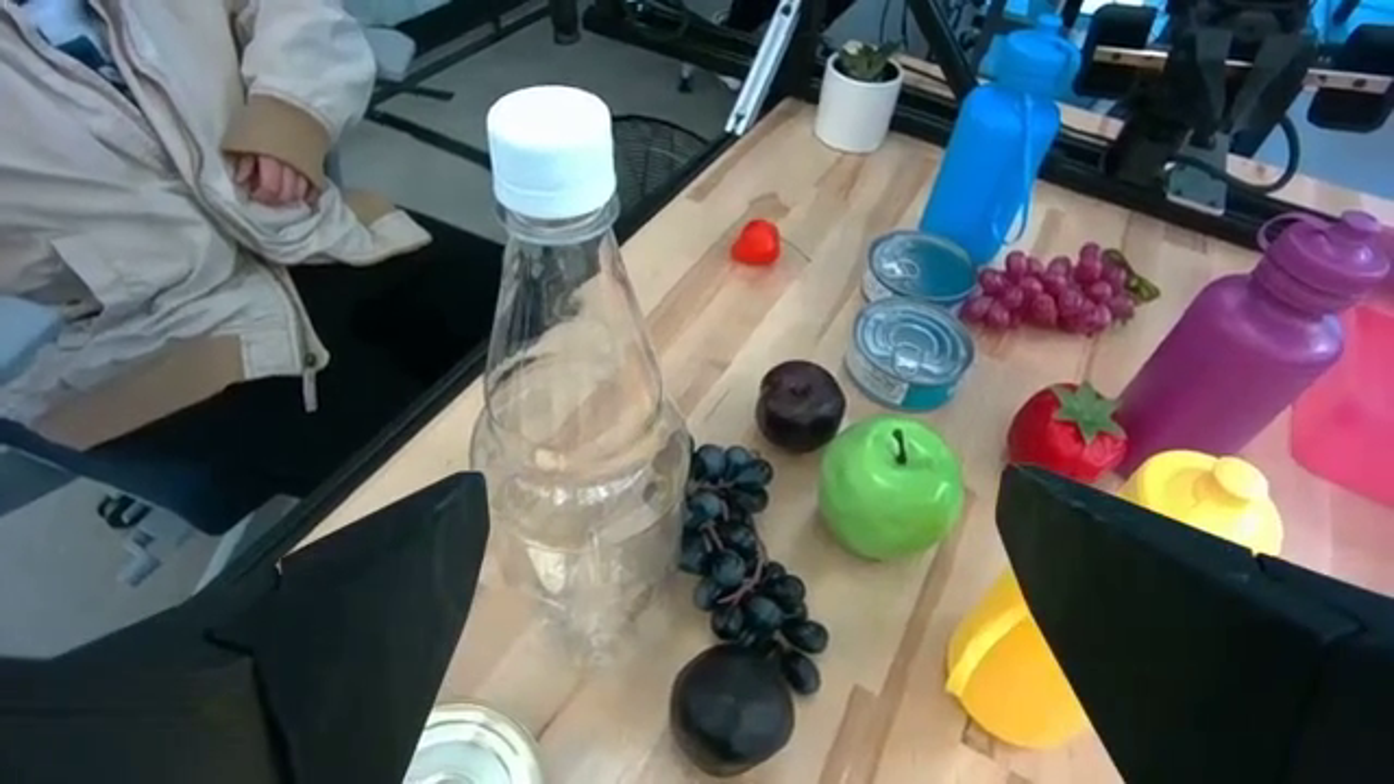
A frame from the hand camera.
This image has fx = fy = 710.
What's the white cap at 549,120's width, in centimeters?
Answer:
Just about 2.9cm.
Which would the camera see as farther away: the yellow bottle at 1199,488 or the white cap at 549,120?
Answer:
The farther one is the yellow bottle.
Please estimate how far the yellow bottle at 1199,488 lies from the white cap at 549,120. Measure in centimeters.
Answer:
It's about 23.9cm.
